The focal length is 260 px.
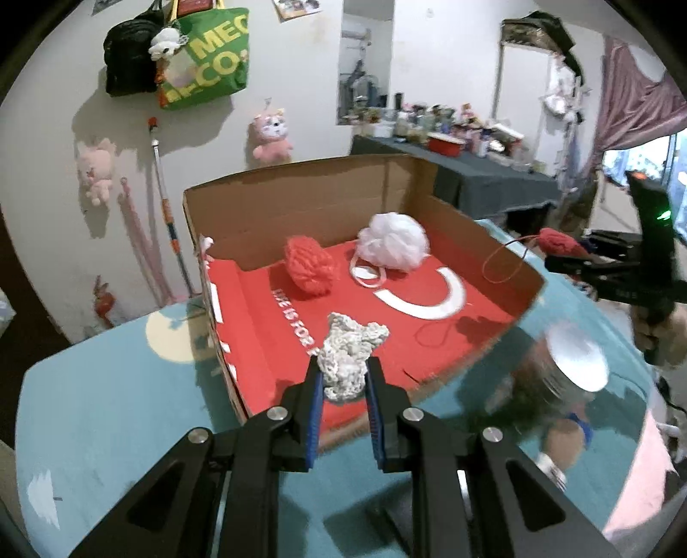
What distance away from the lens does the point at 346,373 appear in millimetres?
113

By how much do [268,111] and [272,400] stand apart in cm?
112.3

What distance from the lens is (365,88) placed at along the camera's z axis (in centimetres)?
97.2

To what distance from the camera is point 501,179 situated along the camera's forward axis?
2.678 feet

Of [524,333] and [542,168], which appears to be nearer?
[524,333]

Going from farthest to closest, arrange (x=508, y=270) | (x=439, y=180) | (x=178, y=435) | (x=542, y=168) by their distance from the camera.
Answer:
(x=542, y=168), (x=439, y=180), (x=508, y=270), (x=178, y=435)

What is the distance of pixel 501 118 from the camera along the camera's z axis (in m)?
1.337

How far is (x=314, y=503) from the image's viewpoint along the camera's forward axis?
0.506ft

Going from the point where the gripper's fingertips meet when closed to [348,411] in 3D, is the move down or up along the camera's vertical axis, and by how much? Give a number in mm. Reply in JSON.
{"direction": "down", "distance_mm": 62}

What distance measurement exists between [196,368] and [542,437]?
0.367m

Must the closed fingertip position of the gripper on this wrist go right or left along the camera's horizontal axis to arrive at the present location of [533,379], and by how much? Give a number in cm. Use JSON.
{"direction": "right", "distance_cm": 12.1}

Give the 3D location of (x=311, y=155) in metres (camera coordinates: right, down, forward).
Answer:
(-0.152, -0.669, 1.103)

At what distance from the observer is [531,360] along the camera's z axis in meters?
0.138

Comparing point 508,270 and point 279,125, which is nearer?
point 508,270

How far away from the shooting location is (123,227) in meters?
0.812

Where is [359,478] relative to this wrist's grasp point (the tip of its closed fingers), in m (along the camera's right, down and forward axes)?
(0.012, 0.107, 0.041)

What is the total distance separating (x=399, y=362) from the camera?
0.249 m

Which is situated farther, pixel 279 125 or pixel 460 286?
pixel 279 125

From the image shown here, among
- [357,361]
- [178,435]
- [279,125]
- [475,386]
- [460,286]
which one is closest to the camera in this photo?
[357,361]

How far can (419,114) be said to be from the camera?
94.4 cm

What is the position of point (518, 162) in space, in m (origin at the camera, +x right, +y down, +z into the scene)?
(0.930, -0.722, 1.037)

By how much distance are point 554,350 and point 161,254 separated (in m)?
1.335

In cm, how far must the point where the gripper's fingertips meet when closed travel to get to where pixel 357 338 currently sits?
1.6

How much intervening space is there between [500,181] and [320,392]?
107.0cm

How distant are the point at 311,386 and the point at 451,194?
86.4 cm

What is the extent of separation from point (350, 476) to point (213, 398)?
14.1 cm

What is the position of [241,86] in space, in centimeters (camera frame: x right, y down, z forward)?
(-36.2, -74.1, 64.9)
